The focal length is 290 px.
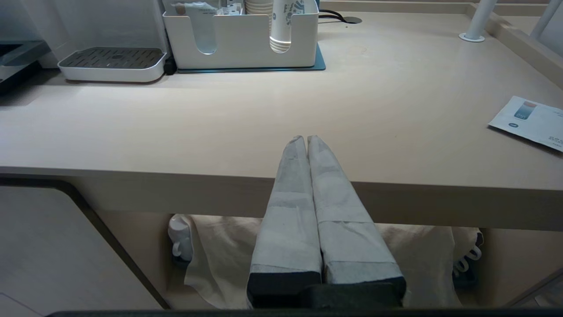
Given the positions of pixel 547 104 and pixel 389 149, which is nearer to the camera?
pixel 389 149

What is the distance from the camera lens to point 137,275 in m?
0.611

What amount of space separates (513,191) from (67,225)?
0.662 metres

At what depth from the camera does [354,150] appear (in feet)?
1.328

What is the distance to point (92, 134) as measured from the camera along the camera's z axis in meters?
0.436

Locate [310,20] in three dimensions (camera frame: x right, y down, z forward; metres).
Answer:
(0.053, -0.257, 0.516)

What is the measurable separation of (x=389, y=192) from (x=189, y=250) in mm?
538

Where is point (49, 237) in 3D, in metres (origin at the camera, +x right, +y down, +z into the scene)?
(-0.416, 0.134, 0.512)

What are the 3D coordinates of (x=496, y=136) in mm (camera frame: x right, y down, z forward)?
(324, -40, 426)

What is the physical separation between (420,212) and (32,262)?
756 millimetres

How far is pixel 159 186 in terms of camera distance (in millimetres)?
396

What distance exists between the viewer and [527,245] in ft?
1.918

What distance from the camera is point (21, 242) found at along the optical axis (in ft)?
1.758

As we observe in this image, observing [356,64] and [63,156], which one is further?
[356,64]

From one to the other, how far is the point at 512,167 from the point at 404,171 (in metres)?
0.147

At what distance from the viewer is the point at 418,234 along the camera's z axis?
0.653 m

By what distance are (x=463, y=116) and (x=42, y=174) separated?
0.633 meters

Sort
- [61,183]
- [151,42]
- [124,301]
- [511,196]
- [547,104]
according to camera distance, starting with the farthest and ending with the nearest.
[124,301] > [151,42] > [547,104] > [61,183] > [511,196]

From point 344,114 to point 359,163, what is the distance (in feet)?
0.375

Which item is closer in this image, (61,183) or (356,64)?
(61,183)

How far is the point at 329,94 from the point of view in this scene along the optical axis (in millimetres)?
510

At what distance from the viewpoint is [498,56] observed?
624mm

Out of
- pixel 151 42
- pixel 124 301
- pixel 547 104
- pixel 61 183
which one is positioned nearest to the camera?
pixel 61 183
